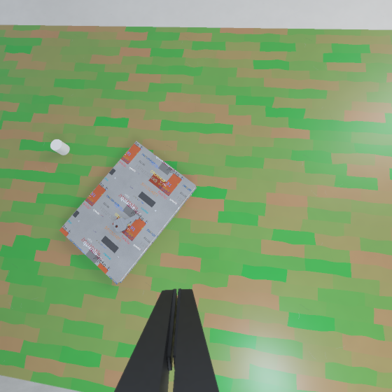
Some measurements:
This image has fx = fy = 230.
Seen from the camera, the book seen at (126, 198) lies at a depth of 13.8 inches.
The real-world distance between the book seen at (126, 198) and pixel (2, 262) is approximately 8.8 inches.
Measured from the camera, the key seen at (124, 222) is 13.4 inches away.
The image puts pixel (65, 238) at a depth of 14.2 inches.
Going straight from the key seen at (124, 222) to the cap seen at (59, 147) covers 6.7 inches.
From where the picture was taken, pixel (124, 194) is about 13.9 inches away.
